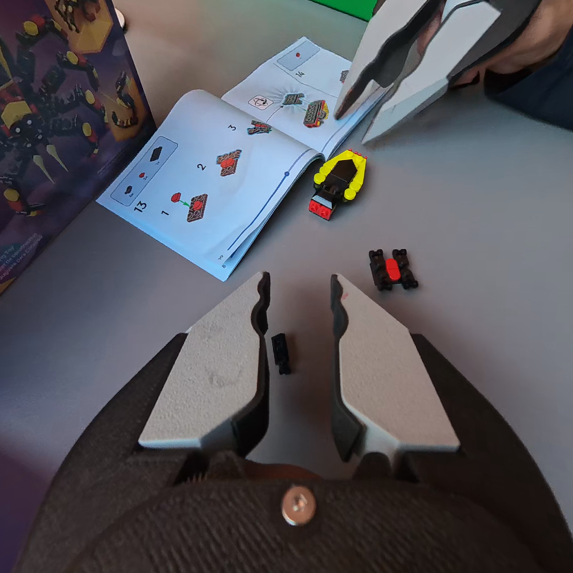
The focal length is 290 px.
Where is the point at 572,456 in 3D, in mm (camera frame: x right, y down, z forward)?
(157, 94, 145)

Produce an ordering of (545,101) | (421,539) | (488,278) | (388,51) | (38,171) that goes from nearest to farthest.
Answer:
1. (421,539)
2. (38,171)
3. (488,278)
4. (388,51)
5. (545,101)

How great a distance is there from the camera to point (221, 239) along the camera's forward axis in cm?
18.6

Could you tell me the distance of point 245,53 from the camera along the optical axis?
0.940 ft

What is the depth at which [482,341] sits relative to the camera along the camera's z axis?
17.3 centimetres

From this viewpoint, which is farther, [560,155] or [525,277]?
[560,155]

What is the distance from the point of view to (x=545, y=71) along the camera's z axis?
252 millimetres

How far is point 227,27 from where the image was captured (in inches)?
11.94

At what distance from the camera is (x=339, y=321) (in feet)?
0.353

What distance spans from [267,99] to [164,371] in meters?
0.249

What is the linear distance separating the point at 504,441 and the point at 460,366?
120mm

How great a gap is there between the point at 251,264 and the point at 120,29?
148mm

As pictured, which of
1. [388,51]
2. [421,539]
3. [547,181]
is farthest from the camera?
[547,181]

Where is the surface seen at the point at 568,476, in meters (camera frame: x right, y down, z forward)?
(0.150, 0.102, 0.141)

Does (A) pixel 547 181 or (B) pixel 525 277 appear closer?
(B) pixel 525 277

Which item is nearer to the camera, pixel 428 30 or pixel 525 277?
pixel 525 277

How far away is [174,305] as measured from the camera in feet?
0.561

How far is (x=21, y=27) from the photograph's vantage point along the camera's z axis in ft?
0.443

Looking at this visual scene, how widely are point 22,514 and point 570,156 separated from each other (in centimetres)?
44.9

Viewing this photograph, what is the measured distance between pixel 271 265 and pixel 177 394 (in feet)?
0.399

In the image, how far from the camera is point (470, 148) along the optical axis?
25.3cm

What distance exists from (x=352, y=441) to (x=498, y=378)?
0.145 m

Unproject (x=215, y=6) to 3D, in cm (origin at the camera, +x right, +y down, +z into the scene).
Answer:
(-7.1, -28.2, 31.8)
